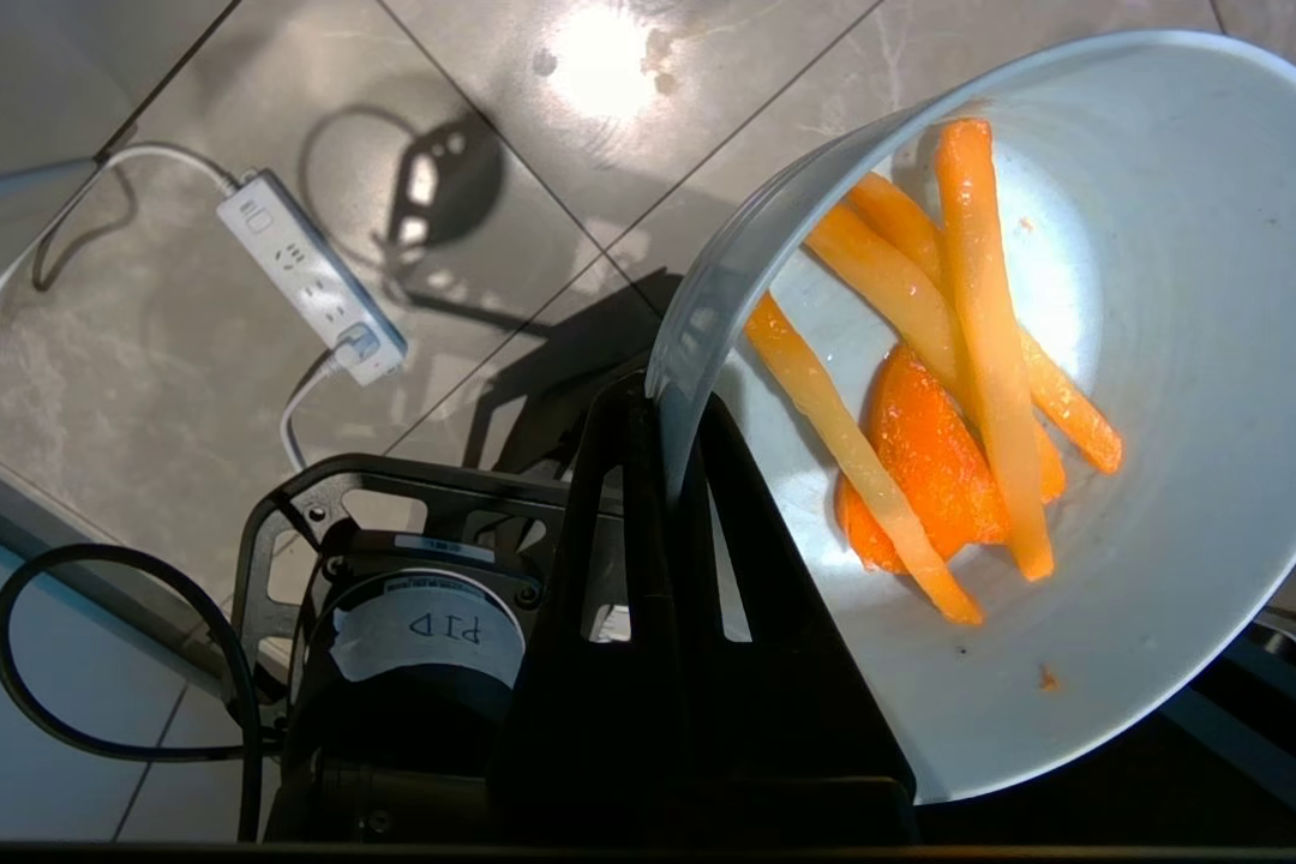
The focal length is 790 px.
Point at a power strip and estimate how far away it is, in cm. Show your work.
Position in the image: (261, 214)
Opposite edges: (241, 190), (389, 371)
Size in the image = sqrt((389 - 241)^2 + (371 - 190)^2) = 234 px
Actual size: about 20.8 cm
Depth = focal length * actual size / size in the image = 790 * 20.8 / 234 = 70.2 cm
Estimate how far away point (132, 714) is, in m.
0.75
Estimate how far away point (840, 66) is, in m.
0.74
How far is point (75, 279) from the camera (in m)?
0.74
